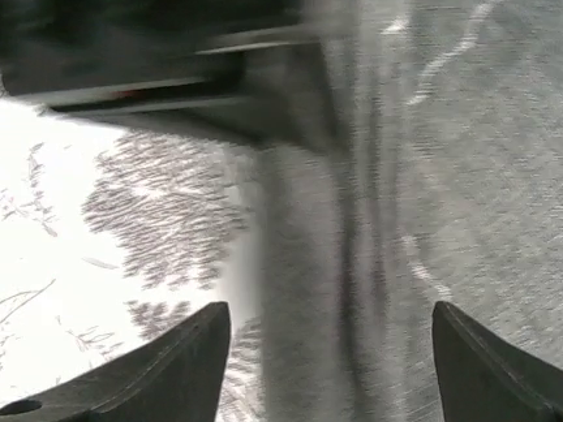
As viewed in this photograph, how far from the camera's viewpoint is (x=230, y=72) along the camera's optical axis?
3.54 inches

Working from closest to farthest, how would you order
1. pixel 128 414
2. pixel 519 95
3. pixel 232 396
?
pixel 128 414, pixel 519 95, pixel 232 396

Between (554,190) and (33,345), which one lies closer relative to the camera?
(554,190)

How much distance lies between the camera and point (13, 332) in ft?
0.649

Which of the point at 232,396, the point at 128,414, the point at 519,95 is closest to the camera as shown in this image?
the point at 128,414

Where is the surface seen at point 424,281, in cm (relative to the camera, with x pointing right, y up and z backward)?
(5.2, -2.6, -18.2)

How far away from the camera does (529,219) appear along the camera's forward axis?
0.578ft

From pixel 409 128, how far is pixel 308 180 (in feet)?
0.131

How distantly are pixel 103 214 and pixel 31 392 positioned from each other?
0.249ft

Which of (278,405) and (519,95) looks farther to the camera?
(278,405)

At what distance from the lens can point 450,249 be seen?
0.180 meters

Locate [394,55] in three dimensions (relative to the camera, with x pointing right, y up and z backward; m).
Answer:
(0.039, 0.053, -0.176)

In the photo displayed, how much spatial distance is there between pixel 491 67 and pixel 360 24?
0.156 feet

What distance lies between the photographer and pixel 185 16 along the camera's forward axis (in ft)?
0.265

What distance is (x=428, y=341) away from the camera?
18.5 cm

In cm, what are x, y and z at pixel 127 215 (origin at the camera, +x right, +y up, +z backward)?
(-5.5, -0.2, -19.0)

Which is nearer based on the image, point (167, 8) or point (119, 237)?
point (167, 8)

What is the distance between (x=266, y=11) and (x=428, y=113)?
0.116 metres

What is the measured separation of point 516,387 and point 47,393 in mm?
77

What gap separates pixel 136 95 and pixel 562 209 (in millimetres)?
149

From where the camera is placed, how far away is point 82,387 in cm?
8.6

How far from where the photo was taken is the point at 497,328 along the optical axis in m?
0.181

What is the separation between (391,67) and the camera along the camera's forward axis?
0.177m
